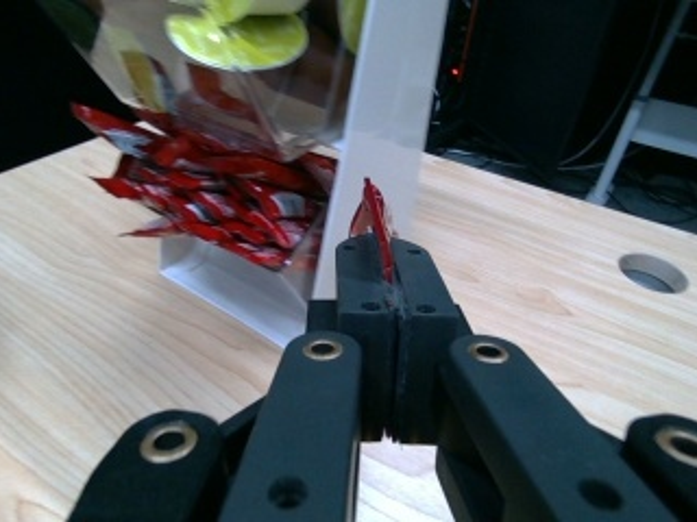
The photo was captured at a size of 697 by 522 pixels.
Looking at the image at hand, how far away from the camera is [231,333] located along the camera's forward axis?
30.3 centimetres

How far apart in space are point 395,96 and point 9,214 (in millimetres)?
350

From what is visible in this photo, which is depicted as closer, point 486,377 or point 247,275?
point 486,377

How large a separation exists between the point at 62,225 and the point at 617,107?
71.95 inches

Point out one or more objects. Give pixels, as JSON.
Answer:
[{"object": "red sachet", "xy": [375, 227]}]

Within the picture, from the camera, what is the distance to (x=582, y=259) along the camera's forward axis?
38.5cm

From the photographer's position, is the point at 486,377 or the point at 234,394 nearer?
the point at 486,377

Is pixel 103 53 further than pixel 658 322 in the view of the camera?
No

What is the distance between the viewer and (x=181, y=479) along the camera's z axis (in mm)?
51

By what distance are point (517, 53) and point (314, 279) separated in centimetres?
156.1

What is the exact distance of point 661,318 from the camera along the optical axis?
1.098 feet

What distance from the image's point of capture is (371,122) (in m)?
0.24

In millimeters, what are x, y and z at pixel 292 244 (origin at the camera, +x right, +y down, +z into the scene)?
(-28, -8, 237)

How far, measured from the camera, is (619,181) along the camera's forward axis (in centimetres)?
185.4

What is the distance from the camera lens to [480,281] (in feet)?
1.17

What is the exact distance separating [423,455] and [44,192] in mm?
402

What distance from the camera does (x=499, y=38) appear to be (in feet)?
5.26

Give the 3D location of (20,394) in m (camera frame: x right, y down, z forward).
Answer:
(-0.183, 0.075, 0.259)
